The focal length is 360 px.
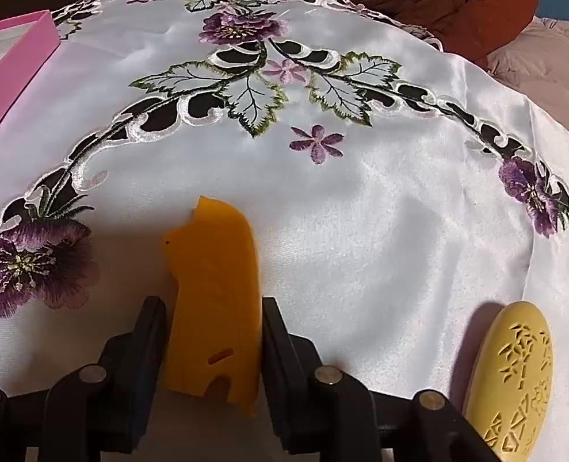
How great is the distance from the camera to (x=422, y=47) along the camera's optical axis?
255mm

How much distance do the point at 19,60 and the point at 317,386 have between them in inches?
9.10

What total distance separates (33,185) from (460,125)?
9.71 inches

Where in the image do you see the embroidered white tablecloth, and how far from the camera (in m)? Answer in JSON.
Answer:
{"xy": [362, 185], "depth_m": 0.160}

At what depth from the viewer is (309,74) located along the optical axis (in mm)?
200

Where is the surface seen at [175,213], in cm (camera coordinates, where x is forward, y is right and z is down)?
(13.6, -4.3, -0.7)

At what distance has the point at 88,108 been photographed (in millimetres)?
165

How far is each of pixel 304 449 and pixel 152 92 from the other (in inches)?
7.18

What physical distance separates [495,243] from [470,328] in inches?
2.00

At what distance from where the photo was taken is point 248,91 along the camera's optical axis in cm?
18.3

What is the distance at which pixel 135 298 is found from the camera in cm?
11.5

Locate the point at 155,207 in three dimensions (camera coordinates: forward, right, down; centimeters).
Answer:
(13.6, -5.2, -0.9)

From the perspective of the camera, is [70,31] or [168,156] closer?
[168,156]

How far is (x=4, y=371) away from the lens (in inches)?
3.50

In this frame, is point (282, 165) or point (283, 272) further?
point (282, 165)

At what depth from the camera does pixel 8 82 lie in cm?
14.7

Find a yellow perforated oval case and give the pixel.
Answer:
(511,381)

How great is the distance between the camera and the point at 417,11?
1.267ft

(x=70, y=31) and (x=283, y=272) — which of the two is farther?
(x=70, y=31)
